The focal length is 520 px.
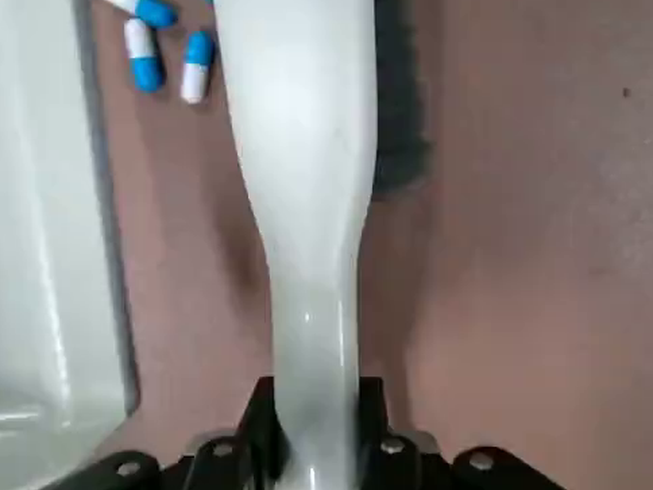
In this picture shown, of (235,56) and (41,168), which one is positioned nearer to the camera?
(235,56)

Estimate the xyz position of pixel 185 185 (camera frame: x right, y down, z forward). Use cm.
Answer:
(-4.6, -2.0, 17.2)

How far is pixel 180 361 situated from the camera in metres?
0.19

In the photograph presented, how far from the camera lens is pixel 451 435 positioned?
0.660 ft

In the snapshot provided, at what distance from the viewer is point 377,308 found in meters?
0.19

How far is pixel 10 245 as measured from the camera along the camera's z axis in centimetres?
17.3

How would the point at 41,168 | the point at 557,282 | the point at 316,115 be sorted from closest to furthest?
the point at 316,115
the point at 41,168
the point at 557,282

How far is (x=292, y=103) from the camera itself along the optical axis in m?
0.12

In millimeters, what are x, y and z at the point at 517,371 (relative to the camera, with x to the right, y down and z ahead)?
(73, 48, 197)

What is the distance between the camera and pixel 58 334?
0.594ft

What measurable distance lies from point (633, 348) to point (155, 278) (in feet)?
0.59

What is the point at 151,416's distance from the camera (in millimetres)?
190

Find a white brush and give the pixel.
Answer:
(304, 132)

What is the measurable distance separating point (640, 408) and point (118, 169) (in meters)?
0.21

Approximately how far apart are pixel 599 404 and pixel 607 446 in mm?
20

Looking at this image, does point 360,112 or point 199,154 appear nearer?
point 360,112

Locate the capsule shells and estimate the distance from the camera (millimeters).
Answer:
(143, 73), 158 millimeters

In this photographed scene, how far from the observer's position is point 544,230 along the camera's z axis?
0.607 feet

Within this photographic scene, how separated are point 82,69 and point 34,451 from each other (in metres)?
0.13
